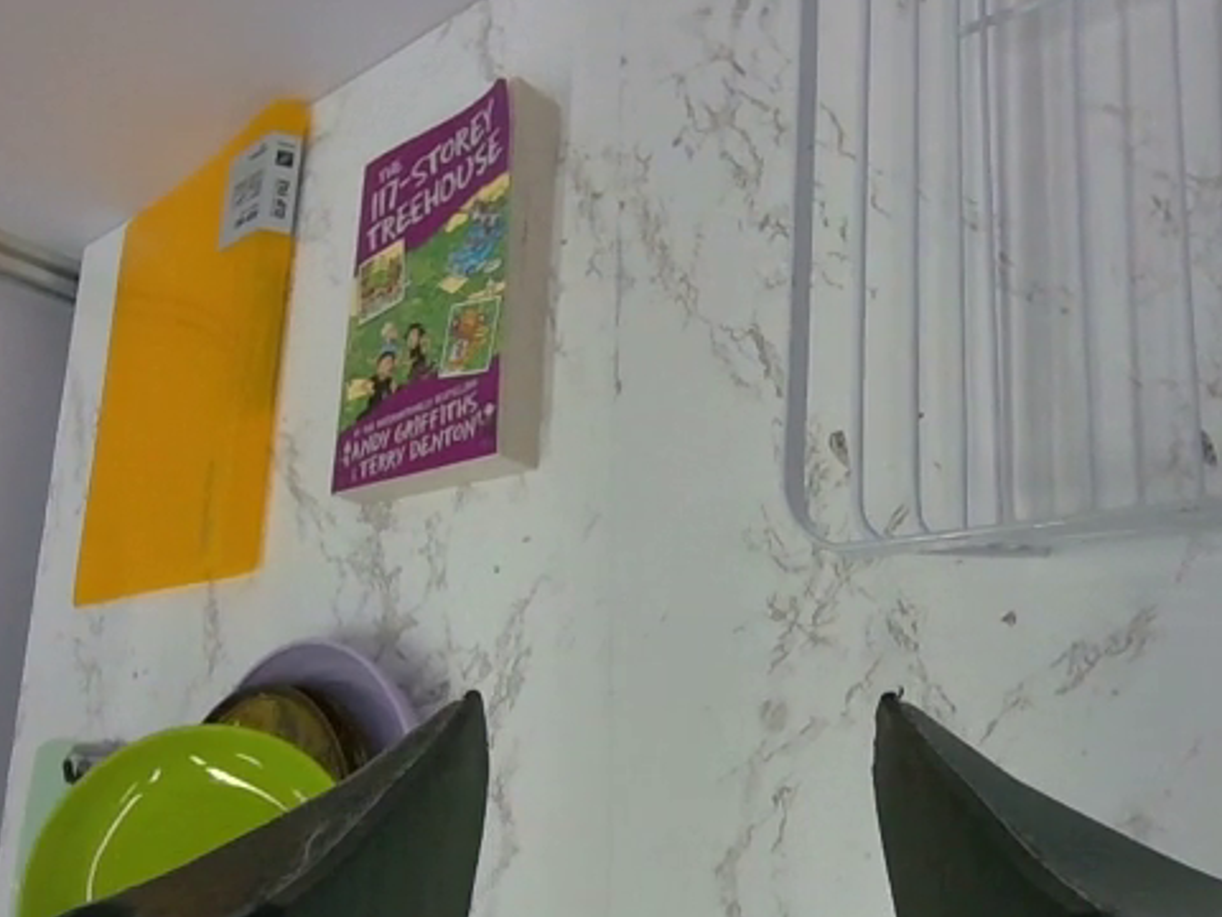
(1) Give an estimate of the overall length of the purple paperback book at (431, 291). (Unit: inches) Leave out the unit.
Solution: 8.1
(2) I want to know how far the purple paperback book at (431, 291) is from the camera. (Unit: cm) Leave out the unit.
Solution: 50.9
